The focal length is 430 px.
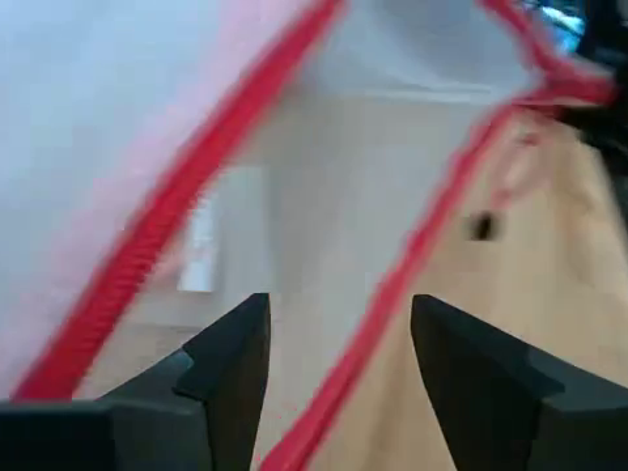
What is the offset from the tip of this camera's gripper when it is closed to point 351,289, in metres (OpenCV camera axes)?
(0.011, 0.007, 0.103)

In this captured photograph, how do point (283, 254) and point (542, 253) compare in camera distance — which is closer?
point (283, 254)

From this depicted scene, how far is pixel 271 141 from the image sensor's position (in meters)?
0.29

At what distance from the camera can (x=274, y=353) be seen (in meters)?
0.17

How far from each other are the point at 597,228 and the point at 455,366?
1.047 feet

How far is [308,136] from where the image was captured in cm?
30.8

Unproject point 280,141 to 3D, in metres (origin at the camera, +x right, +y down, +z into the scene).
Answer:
(-0.023, -0.065, 0.293)

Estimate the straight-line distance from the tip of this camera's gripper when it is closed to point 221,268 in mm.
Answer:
103

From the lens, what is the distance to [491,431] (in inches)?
2.77

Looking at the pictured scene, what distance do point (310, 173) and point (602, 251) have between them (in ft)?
0.72

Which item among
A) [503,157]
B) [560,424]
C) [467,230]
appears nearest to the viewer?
[560,424]

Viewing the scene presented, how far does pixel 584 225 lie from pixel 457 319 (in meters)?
0.30

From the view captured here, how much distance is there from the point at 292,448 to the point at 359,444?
2.6cm

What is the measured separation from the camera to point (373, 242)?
245 mm

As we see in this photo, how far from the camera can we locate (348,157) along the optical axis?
0.30 metres

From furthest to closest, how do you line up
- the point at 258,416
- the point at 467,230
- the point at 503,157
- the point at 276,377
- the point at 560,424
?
the point at 503,157 > the point at 467,230 > the point at 276,377 > the point at 258,416 > the point at 560,424

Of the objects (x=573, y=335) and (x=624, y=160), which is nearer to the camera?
(x=573, y=335)

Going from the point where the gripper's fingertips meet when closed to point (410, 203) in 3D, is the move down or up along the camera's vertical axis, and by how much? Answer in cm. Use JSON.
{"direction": "up", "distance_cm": 4.2}

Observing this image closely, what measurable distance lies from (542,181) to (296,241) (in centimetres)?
25.9

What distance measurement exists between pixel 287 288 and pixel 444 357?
12.1 centimetres

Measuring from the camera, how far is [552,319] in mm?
237

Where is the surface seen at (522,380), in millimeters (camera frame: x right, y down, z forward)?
(31, 22, 63)

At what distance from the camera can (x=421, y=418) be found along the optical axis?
0.554 feet

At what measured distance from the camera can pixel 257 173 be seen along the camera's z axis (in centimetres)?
26.1

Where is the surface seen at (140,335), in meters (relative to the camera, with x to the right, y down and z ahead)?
(-0.067, 0.039, 0.162)

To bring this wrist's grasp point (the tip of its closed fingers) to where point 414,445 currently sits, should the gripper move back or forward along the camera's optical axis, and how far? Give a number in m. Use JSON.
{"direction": "forward", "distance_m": 0.050}

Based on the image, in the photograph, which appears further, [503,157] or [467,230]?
[503,157]
